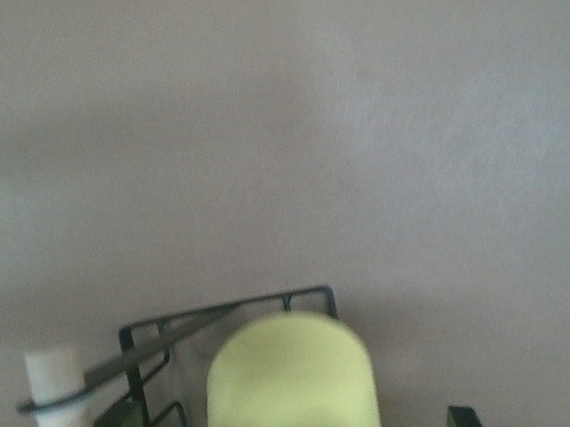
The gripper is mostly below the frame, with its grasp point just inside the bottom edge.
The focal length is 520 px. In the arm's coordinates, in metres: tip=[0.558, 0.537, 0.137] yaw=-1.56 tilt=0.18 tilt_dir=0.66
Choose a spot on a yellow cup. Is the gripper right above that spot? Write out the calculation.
Yellow cup: pixel (297, 426)
Where the gripper would land: (303, 407)
Error right in the picture ≈ -0.002 m
Error up in the picture ≈ -0.005 m
Picture right, in the arm's axes = (cos(yaw), sin(yaw)) = (cos(-1.56), sin(-1.56)) = (0.011, -1.000)
Picture up, in the arm's axes = (-sin(yaw), cos(yaw)) = (1.000, 0.011)
Move = error right × picture right + error up × picture up = -0.002 × (0.011, -1.000) + (-0.005) × (1.000, 0.011) = (-0.005, 0.002) m
New position = tip + move = (0.558, 0.537) + (-0.005, 0.002) = (0.553, 0.539) m
Distance to move = √((-0.005)² + 0.002²) = 0.005 m
Lined up (within 0.02 m)? 0.005 < 0.02, so yes
